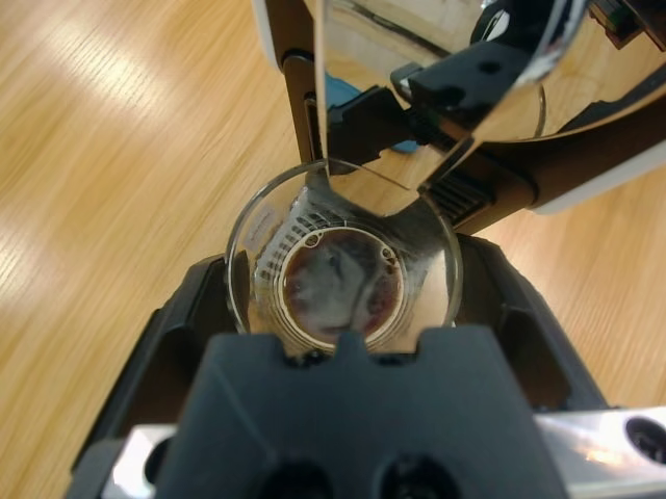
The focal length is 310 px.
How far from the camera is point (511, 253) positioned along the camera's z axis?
0.704 feet

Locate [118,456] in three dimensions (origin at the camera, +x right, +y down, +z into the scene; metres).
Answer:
(-0.037, 0.031, 0.050)

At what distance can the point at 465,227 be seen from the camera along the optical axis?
12.3cm

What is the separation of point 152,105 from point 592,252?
12.88 inches

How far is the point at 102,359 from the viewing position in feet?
0.615

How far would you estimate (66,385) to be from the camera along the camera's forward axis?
0.184m

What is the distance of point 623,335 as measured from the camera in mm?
210

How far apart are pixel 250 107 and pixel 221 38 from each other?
0.198 ft

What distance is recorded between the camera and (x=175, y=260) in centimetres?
19.9

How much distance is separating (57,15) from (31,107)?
8.1cm

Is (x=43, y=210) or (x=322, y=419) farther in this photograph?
(x=43, y=210)

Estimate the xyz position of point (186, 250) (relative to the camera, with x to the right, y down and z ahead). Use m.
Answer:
(-0.099, -0.013, 0.201)

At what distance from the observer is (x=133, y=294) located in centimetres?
19.4

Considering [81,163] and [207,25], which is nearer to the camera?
[81,163]

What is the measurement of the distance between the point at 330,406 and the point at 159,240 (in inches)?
7.74

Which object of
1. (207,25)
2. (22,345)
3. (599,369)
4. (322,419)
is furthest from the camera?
(207,25)

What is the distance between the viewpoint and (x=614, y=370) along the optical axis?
0.677 ft
